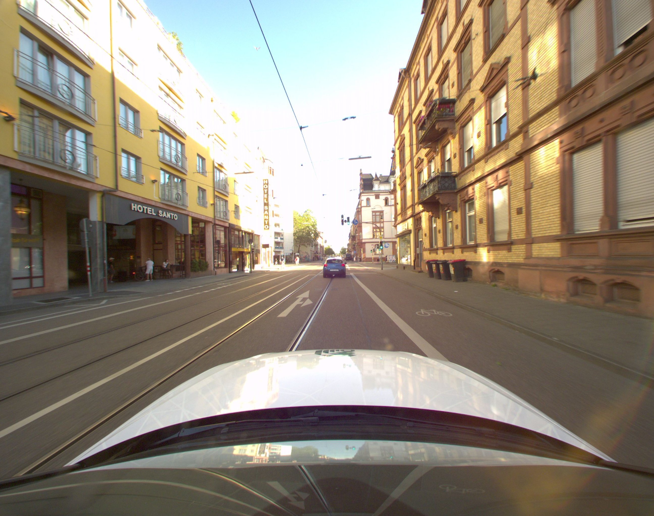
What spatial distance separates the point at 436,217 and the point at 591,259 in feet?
32.8

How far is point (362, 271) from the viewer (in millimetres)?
25117

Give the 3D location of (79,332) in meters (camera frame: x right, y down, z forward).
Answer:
(-5.66, 1.68, 5.49)

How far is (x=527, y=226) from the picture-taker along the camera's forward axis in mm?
7857

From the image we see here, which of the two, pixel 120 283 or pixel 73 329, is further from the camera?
pixel 120 283

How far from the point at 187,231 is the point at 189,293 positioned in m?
9.20

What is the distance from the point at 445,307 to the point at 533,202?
14.1ft

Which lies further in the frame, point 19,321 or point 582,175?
point 19,321

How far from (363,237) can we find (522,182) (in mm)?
51581

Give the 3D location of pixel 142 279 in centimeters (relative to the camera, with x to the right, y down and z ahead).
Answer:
(-1400, 168, 1814)

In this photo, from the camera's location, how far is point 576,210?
6.44 metres

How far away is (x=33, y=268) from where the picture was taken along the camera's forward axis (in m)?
11.7

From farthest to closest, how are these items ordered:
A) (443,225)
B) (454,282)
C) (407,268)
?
(407,268) → (443,225) → (454,282)

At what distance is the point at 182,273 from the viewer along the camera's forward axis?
68.2ft

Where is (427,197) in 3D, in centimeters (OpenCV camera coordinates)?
(543, -332, 1393)

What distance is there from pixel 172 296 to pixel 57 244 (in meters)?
7.68

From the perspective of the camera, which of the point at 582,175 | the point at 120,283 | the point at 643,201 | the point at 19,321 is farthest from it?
the point at 120,283

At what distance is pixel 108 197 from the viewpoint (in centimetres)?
1268

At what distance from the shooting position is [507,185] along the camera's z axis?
9041mm

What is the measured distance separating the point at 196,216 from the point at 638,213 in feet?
76.1

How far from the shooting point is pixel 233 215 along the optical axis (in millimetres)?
27058

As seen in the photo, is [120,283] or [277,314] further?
[120,283]

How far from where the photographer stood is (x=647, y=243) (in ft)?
15.8
